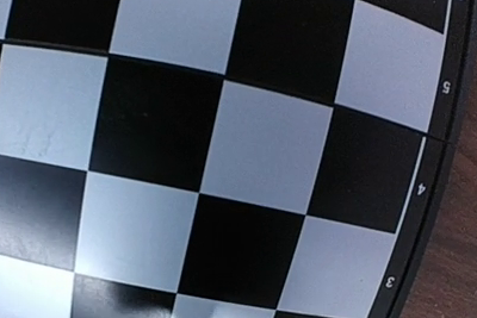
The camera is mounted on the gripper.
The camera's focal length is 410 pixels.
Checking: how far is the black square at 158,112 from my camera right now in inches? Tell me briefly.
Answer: From the lens, the black square at 158,112 is about 4.2 in away.
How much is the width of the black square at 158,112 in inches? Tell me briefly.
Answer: The physical width of the black square at 158,112 comes out to 1.2 in.
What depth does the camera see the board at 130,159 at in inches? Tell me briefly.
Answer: The board at 130,159 lies at roughly 4.3 in from the camera.
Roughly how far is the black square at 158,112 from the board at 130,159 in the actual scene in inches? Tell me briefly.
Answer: The distance from the black square at 158,112 to the board at 130,159 is 0.6 in.
